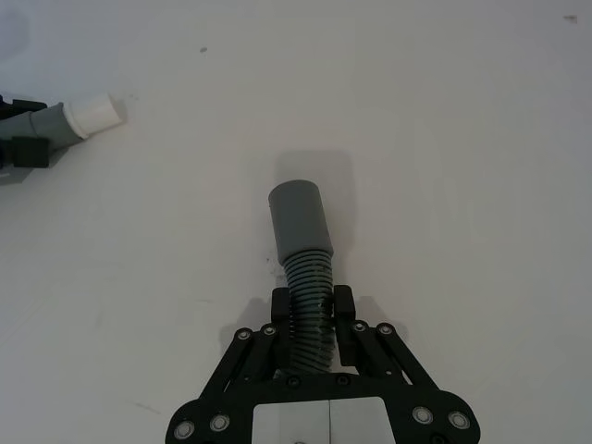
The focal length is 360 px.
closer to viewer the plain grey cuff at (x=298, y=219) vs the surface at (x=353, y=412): surface at (x=353, y=412)
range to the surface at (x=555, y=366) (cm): 15.7
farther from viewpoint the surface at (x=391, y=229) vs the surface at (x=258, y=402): surface at (x=391, y=229)
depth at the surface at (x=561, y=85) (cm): 21.8
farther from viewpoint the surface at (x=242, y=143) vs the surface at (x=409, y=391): surface at (x=242, y=143)
